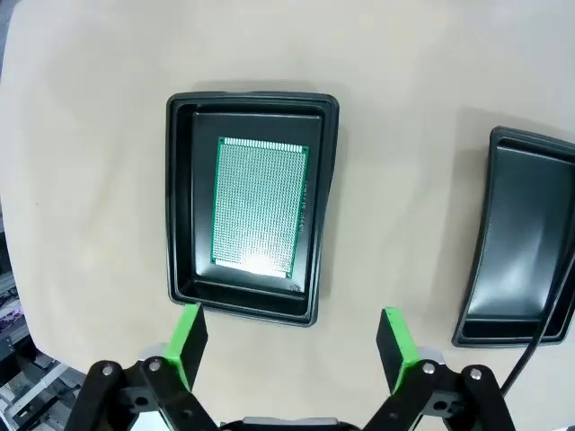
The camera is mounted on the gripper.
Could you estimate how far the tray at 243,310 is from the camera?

280 mm.

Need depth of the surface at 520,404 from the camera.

280 mm.

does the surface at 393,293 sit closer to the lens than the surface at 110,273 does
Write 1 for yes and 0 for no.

1

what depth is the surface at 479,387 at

80 mm.

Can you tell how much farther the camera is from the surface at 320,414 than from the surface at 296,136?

69 mm.

